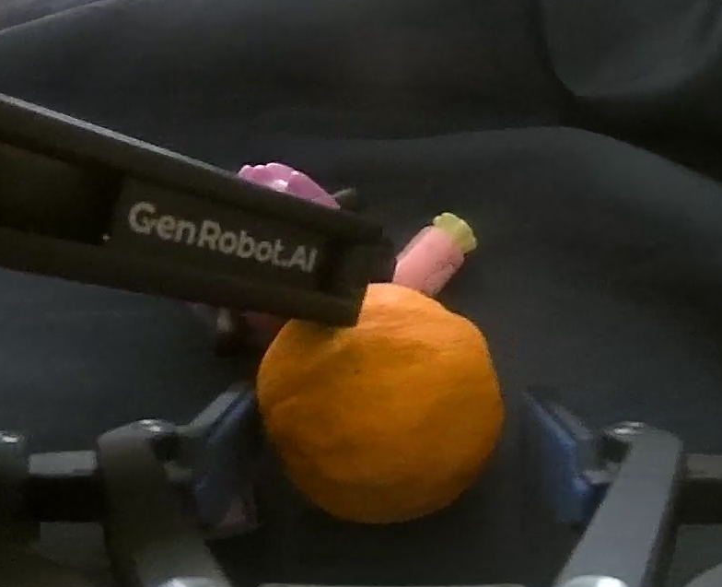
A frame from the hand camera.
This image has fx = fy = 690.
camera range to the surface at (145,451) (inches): 3.6
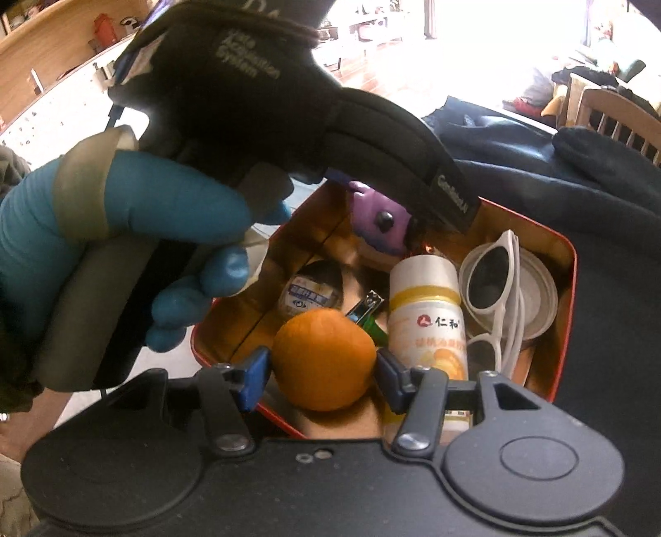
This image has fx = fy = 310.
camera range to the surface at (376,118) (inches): 3.3
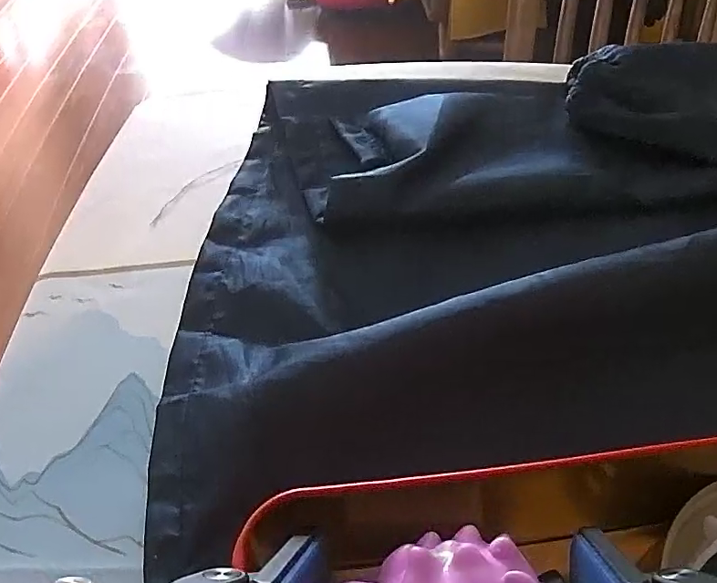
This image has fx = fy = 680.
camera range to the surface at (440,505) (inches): 6.5
